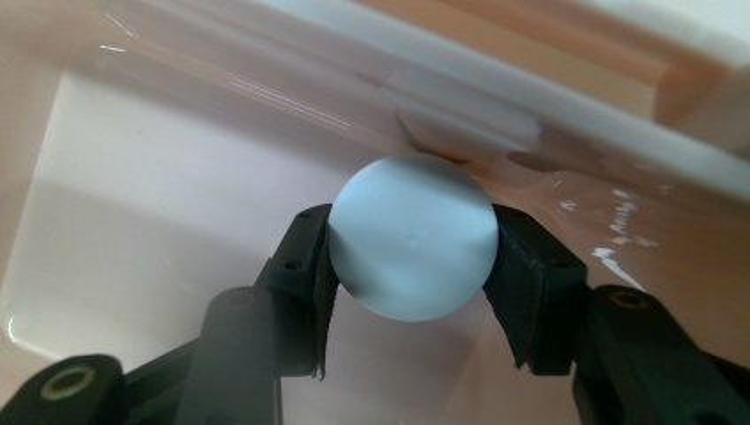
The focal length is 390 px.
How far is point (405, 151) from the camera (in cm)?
15.7
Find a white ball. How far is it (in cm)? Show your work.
Pixel: (413, 222)
Edge pixels: (329, 237), (497, 237)
Apparent size = 497 - 329 = 168 px
Physical size: about 4.0 cm
Depth = focal length * physical size / apparent size = 390 * 4.0 / 168 = 9.3 cm
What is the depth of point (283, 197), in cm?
16.2
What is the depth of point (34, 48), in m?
0.154
